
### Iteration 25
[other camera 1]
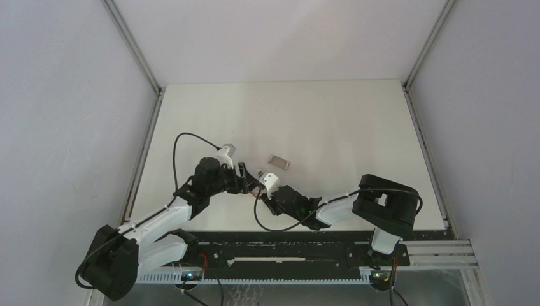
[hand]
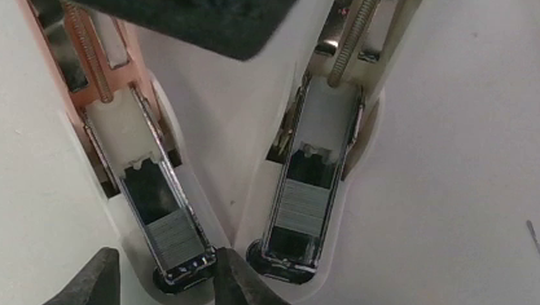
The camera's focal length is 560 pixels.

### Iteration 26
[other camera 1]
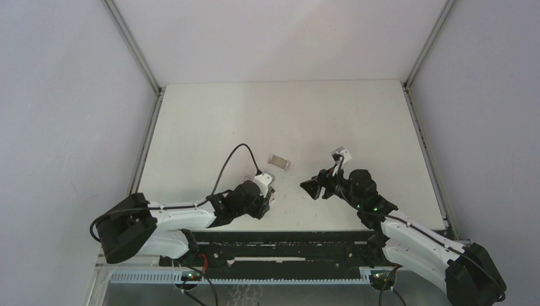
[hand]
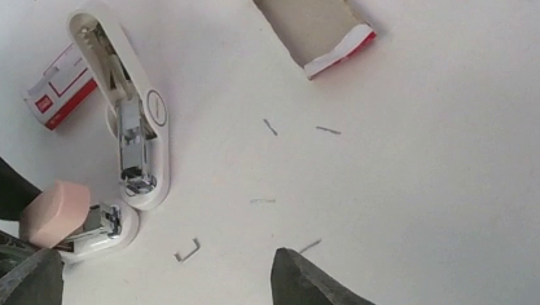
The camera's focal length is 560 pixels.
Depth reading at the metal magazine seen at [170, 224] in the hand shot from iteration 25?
From the look of it, the metal magazine seen at [170, 224] in the hand shot from iteration 25 is 143 millimetres from the camera.

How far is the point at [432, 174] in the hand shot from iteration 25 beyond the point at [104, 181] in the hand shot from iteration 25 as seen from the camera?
Relative to the point at [104, 181] in the hand shot from iteration 25, the point at [432, 174] in the hand shot from iteration 25 is further back by 35 millimetres.

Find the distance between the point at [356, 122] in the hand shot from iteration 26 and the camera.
The distance from the camera to the point at [356, 122] in the hand shot from iteration 26 is 275 millimetres.

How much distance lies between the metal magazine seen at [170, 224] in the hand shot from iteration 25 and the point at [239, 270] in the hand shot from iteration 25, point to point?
As the crow flies, the metal magazine seen at [170, 224] in the hand shot from iteration 25 to the point at [239, 270] in the hand shot from iteration 25 is 29 millimetres.

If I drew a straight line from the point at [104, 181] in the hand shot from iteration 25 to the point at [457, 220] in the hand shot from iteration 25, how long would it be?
The estimated distance from the point at [457, 220] in the hand shot from iteration 25 to the point at [104, 181] in the hand shot from iteration 25 is 104 millimetres.

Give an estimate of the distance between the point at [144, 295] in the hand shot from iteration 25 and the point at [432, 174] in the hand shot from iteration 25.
The point at [144, 295] in the hand shot from iteration 25 and the point at [432, 174] in the hand shot from iteration 25 are 93 millimetres apart.

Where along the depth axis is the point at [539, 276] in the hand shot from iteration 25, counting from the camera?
Seen from the camera, the point at [539, 276] in the hand shot from iteration 25 lies at a depth of 176 millimetres.

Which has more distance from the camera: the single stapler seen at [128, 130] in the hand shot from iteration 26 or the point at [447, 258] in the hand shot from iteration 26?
Checking the point at [447, 258] in the hand shot from iteration 26 against the single stapler seen at [128, 130] in the hand shot from iteration 26, the farther from the camera turns out to be the single stapler seen at [128, 130] in the hand shot from iteration 26.

